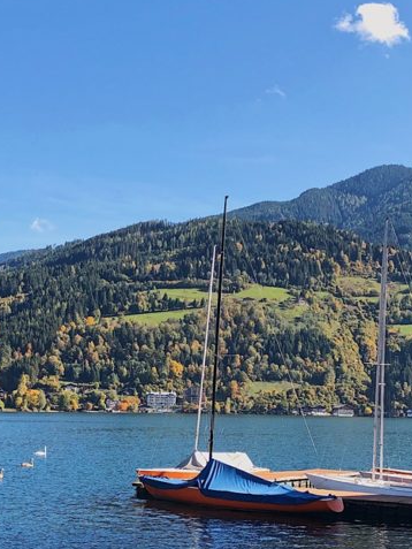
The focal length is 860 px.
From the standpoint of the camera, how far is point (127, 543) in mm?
54028

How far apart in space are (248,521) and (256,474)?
339 inches

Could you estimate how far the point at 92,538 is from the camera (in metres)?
56.0

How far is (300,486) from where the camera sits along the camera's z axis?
242 ft

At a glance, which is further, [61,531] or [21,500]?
[21,500]

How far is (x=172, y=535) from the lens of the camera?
5756 cm

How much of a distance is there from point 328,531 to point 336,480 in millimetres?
10688

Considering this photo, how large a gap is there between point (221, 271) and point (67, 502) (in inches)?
1022

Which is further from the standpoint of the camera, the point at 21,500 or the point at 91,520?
the point at 21,500

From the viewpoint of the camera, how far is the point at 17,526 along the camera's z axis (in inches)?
2418

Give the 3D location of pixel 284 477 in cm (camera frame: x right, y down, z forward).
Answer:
(731, 1894, 7819)

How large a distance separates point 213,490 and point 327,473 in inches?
471

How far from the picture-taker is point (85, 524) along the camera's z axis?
206 feet

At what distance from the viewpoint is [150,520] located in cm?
6483

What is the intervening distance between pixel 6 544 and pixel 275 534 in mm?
18454

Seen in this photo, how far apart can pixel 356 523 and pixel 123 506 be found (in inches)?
824

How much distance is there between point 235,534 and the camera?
193 ft

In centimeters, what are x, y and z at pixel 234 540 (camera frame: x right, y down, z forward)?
(189, 1791, 5625)

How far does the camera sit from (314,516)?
64.2 metres

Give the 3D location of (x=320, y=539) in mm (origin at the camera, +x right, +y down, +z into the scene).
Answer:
(7715, 17936, 56468)
